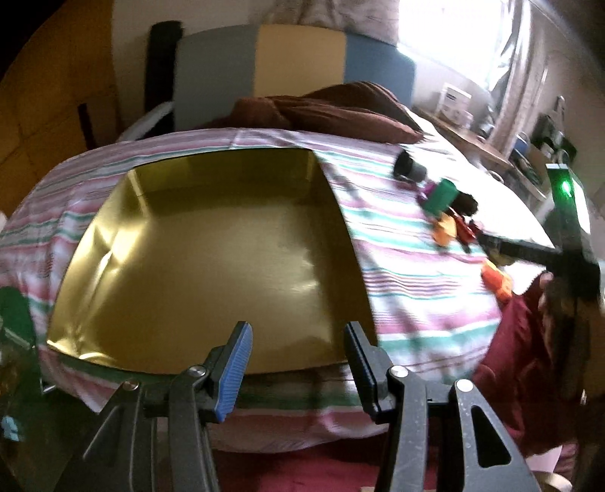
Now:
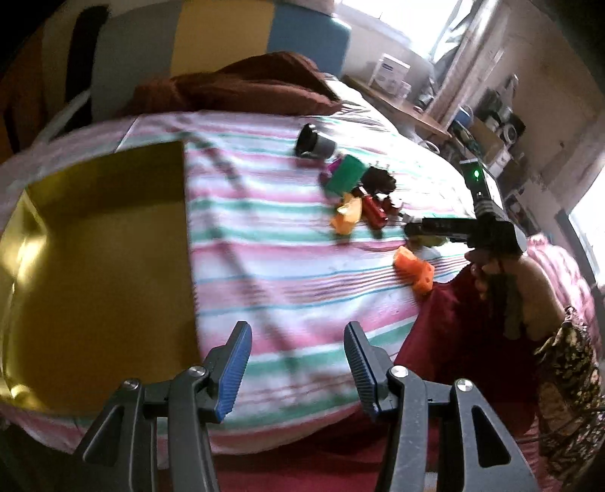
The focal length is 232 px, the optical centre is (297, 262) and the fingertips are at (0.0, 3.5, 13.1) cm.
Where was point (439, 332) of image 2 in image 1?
[517, 334]
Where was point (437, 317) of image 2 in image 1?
[515, 322]
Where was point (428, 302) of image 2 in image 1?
[507, 308]
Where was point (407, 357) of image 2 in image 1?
[495, 349]
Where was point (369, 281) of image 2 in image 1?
[465, 285]
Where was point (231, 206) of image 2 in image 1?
[355, 213]
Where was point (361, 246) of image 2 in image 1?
[456, 257]
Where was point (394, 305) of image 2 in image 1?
[484, 306]
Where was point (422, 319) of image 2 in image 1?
[503, 321]
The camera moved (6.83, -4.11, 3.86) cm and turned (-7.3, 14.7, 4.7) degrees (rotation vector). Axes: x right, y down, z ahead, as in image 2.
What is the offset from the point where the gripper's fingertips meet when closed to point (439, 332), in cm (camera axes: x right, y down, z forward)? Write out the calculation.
In image 1: (517, 334)
Lens distortion: too large to triangulate
Depth ≈ 22.3 cm
Right of the camera ≈ 16.4 cm
Down from the camera ≈ 8.0 cm
Offset = (right, down, depth) - fingertips = (16.4, 8.0, 22.3) - (0.0, 3.5, 13.1) = (16.4, 4.5, 9.2) cm
Between the fingers? no
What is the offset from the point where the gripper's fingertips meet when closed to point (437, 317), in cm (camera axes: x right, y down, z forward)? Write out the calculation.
In image 1: (515, 322)
Lens distortion: too large to triangulate
Depth ≈ 23.4 cm
Right of the camera ≈ 16.6 cm
Down from the camera ≈ 6.5 cm
Offset = (right, down, depth) - fingertips = (16.6, 6.5, 23.4) - (0.0, 3.5, 13.1) = (16.6, 3.0, 10.3) cm
Between the fingers? no
